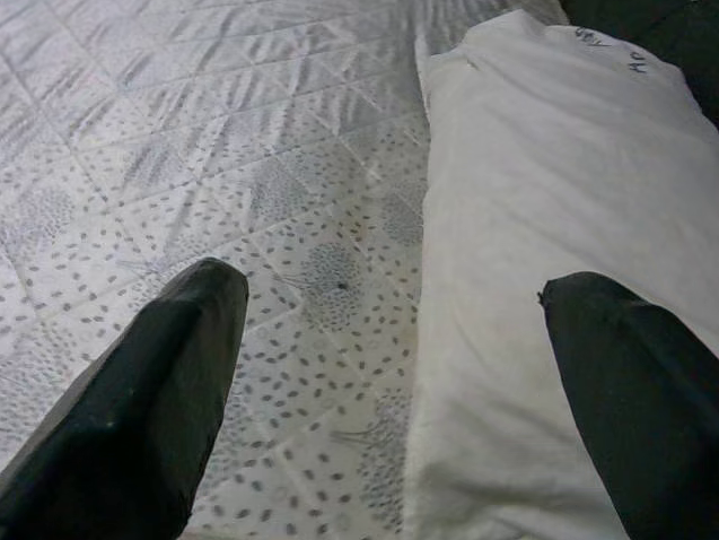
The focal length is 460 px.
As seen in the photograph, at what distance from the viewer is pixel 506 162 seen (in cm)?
37.7

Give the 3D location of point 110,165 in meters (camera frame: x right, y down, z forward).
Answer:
(-0.274, -0.115, 0.507)

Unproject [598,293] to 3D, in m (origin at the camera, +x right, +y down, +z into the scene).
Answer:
(0.044, 0.004, 0.085)

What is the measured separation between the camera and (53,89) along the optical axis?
573 millimetres

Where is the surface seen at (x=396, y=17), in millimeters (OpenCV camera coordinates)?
(68, -459, 835)

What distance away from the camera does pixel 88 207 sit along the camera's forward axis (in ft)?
1.53

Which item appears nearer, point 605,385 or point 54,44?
point 605,385

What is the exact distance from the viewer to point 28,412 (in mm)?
343

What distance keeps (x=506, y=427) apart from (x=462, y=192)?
0.632ft

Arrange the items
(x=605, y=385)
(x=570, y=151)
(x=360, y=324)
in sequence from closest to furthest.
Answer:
1. (x=605, y=385)
2. (x=570, y=151)
3. (x=360, y=324)

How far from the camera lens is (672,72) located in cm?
51.6

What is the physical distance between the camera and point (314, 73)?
682 mm

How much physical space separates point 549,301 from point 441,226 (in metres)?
0.29

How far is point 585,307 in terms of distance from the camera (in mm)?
85

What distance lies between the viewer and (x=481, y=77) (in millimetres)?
485

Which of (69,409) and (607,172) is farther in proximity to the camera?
(607,172)

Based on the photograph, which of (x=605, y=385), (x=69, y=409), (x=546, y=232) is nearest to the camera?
(x=69, y=409)

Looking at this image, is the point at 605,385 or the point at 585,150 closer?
the point at 605,385

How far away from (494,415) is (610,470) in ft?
0.69

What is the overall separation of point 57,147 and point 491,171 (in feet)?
1.54

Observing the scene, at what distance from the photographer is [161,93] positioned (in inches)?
23.53

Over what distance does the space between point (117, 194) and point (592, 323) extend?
1.655 feet

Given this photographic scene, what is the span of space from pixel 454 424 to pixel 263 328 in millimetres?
195
